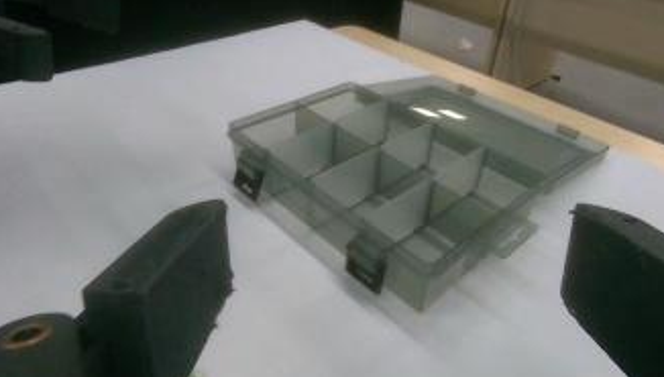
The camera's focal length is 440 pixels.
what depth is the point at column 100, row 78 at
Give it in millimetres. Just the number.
491
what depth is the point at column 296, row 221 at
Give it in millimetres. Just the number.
313
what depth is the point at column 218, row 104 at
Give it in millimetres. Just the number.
453
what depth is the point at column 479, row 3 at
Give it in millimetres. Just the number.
1779
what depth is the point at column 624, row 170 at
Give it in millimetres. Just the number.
379
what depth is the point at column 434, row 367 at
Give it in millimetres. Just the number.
225
